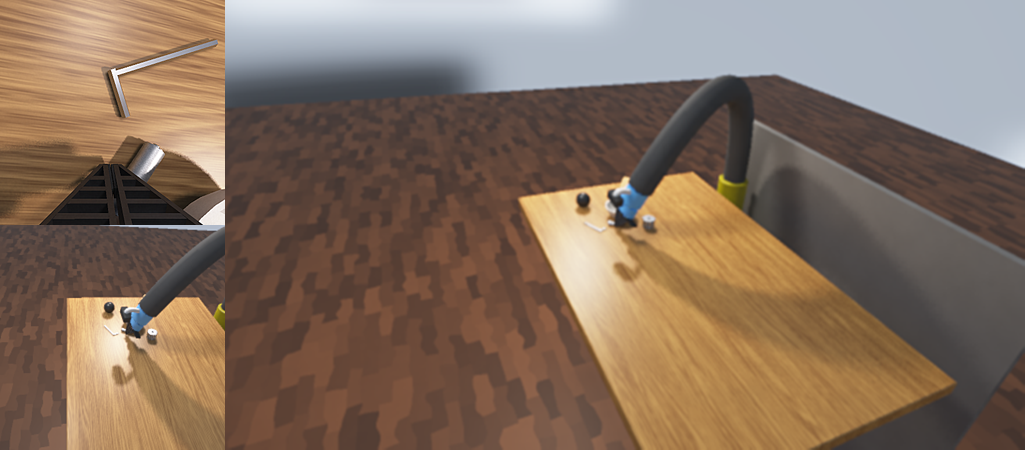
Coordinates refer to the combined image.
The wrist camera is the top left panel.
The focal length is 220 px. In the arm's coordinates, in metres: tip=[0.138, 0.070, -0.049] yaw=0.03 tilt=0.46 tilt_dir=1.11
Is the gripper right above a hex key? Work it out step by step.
Hex key: at (150, 64)
Where the gripper would land: (106, 165)
Offset right in the image ≈ 0.019 m
Offset up in the image ≈ 0.048 m
Image right, in the arm's axes = (cos(yaw), sin(yaw)) = (cos(0.03), sin(0.03)) = (1.000, 0.030)
Image up, in the arm's axes = (-sin(yaw), cos(yaw)) = (-0.030, 1.000)
Move = offset right * image right + offset up * image up = 0.019 * (1.000, 0.030) + 0.048 * (-0.030, 1.000) = (0.018, 0.049) m
Target = tip + move = (0.138, 0.070) + (0.018, 0.049) = (0.156, 0.119) m
Length of the move = sqrt(0.018^2 + 0.049^2) = 0.052 m
Lined up (within 0.02 m)? 0.052 >= 0.02, so no
